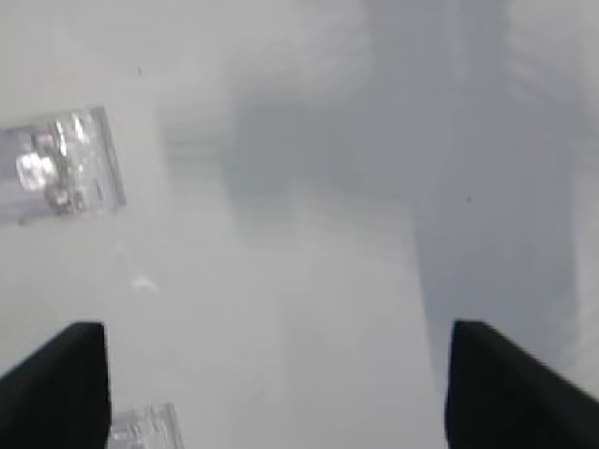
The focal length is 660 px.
**Give the depth of the surface at (x=409, y=144) relative to the camera. (in centimetres)**
24.4 cm

**Of the surface at (x=536, y=407) and the surface at (x=216, y=312), which has the smaller depth?**
the surface at (x=536, y=407)

**distance camera the surface at (x=142, y=384)
(in centimetres)**
26.2 cm

**What distance is there between the surface at (x=482, y=74) and the surface at (x=409, y=144) (centimetres)?**
3.5 cm

**I'd like to know the distance between the surface at (x=216, y=312) and the surface at (x=536, y=407). (in centimetres)**
18.0 cm

